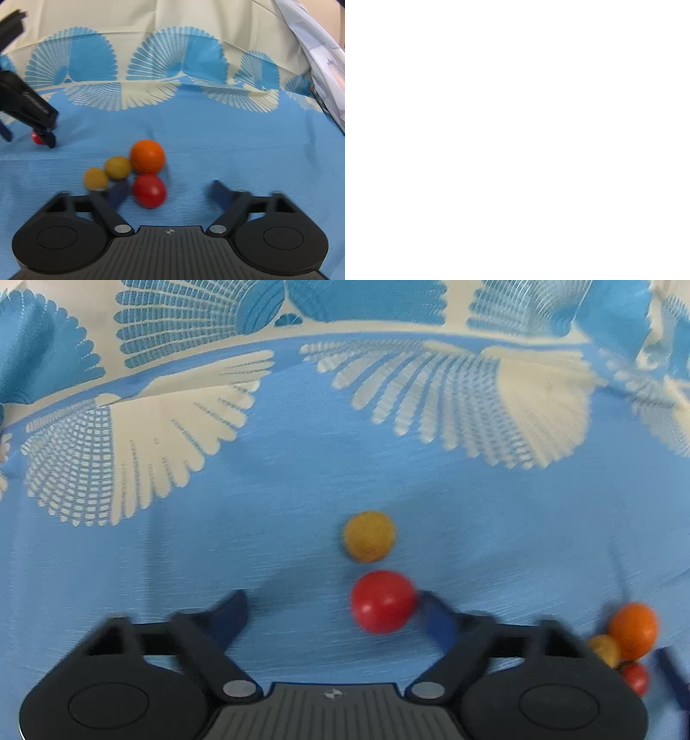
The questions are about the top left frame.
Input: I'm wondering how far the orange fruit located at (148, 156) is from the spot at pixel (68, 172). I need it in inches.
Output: 3.6 in.
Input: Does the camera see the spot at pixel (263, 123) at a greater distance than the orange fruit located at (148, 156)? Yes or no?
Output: Yes.
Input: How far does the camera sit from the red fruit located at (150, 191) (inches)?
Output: 5.1 in.
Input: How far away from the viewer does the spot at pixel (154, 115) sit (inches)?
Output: 9.6 in.
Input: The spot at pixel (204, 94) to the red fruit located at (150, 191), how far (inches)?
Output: 10.2 in.
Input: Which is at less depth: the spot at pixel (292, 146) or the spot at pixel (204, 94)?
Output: The spot at pixel (292, 146).
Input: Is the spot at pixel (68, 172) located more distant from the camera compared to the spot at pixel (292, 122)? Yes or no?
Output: No.
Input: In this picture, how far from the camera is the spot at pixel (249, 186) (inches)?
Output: 5.9 in.
